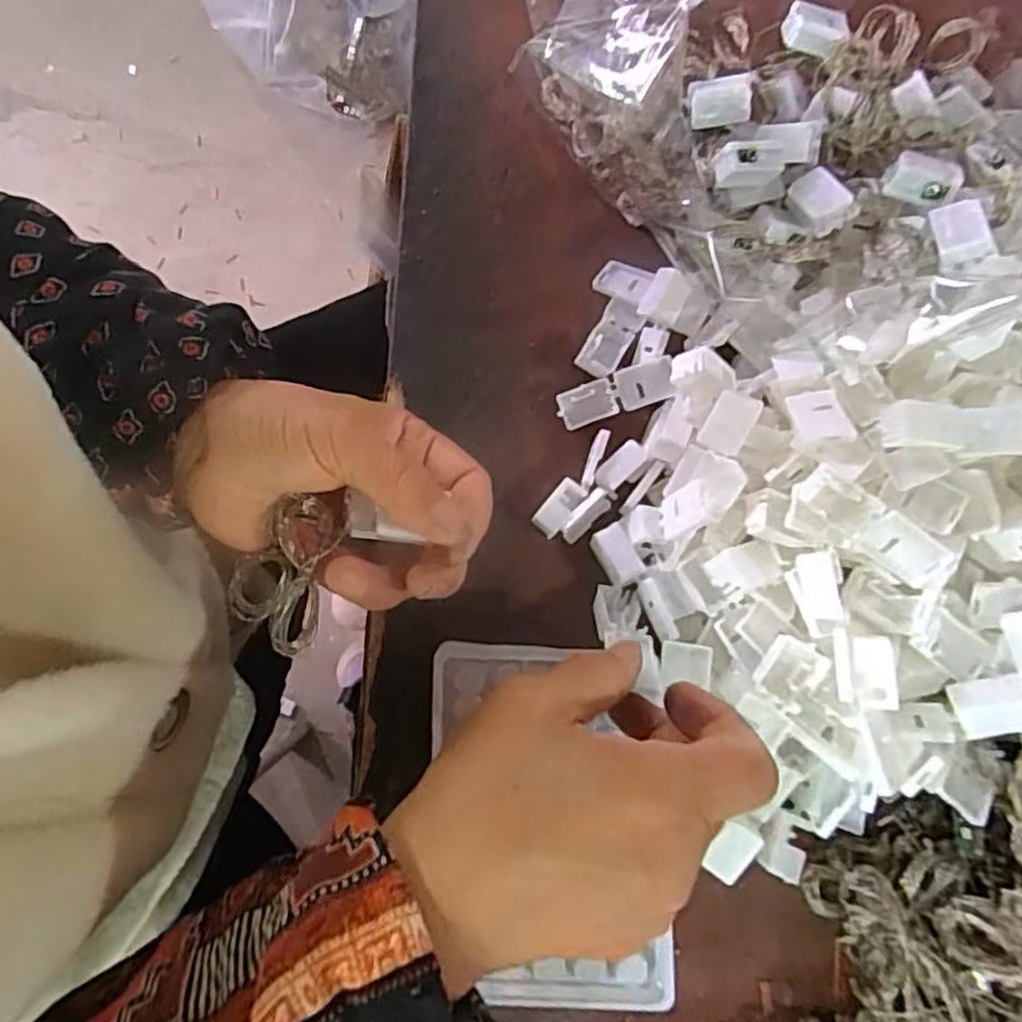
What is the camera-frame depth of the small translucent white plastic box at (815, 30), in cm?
33.5
